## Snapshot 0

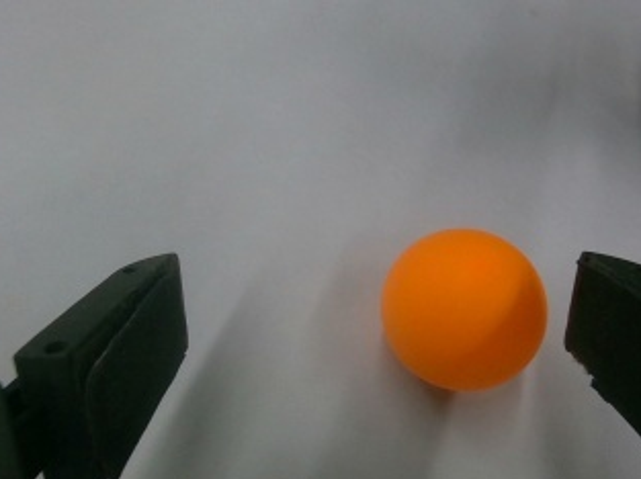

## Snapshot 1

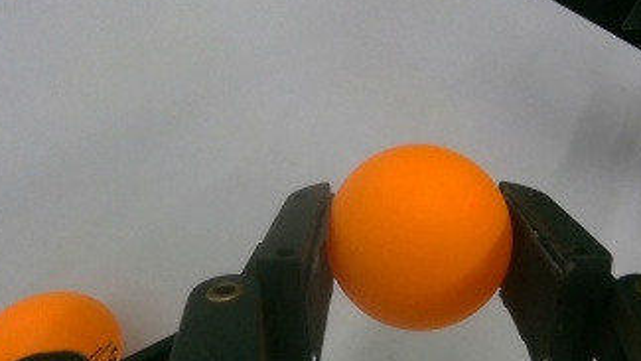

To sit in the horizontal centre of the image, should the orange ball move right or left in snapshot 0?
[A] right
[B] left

[B]

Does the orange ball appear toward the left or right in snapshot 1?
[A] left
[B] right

[B]

